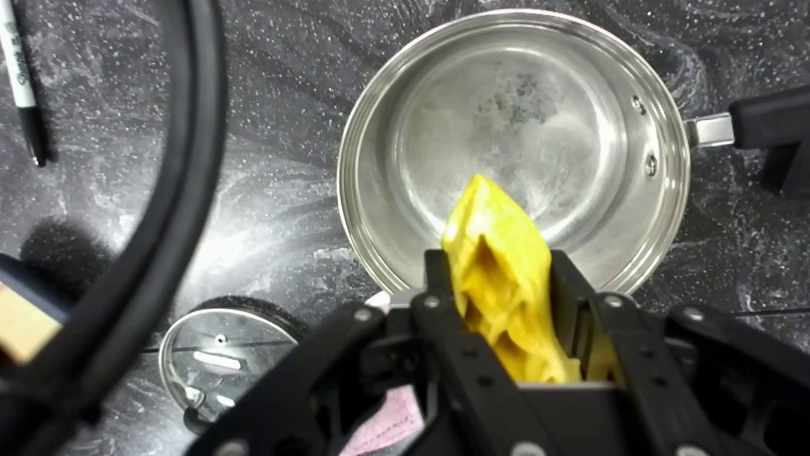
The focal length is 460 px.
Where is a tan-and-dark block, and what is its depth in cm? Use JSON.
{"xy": [28, 326], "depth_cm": 45.3}
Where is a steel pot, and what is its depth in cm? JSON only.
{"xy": [506, 146], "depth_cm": 32.4}
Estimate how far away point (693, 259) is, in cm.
34.0
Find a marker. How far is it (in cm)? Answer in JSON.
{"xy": [24, 92], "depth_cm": 36.4}
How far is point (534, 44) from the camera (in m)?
0.291
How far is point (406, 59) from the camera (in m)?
0.222
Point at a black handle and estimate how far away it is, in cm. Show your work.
Position in the image: (768, 116)
Edge pixels: (768, 94), (776, 145)
Size in pixels = sqrt((776 - 768)^2 + (145 - 94)^2) = 52 px
Physical size: about 2.3 cm
Depth = focal length * physical size / size in pixels = 460 * 2.3 / 52 = 20.3 cm
